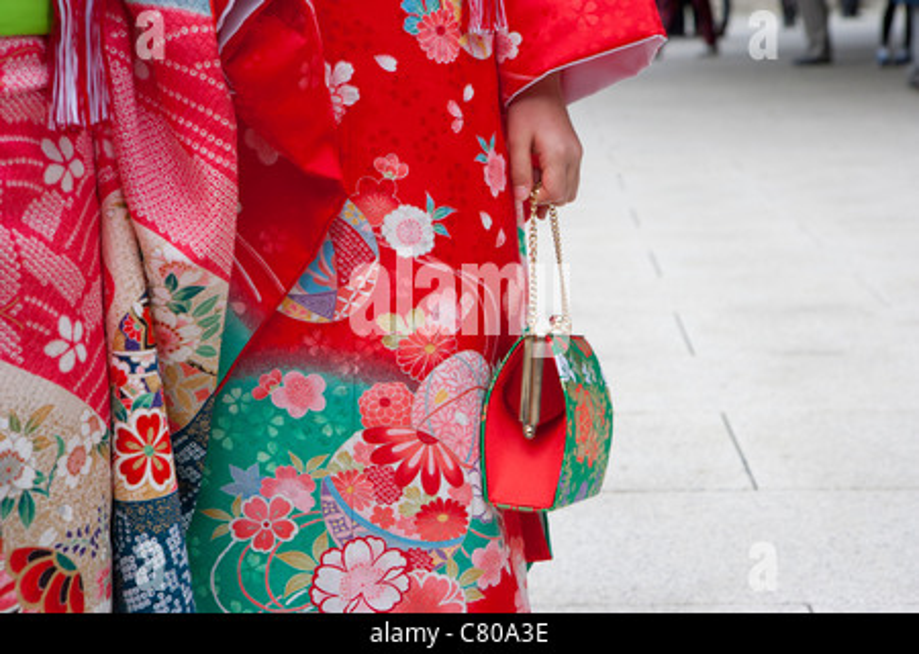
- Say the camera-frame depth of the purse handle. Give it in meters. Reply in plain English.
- Somewhere near 2.05 meters.
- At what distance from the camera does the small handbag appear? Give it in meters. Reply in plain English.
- About 2.01 meters.
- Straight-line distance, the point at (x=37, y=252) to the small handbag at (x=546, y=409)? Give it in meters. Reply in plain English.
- ~0.54 meters
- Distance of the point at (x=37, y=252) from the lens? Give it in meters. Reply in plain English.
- Its depth is about 1.73 meters.
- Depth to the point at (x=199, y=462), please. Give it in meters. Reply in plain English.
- About 1.94 meters from the camera.
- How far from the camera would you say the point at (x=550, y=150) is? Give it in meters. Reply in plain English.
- The camera is 2.02 meters from the point at (x=550, y=150).
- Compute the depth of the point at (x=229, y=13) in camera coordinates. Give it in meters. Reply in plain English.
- It's 1.79 meters away.
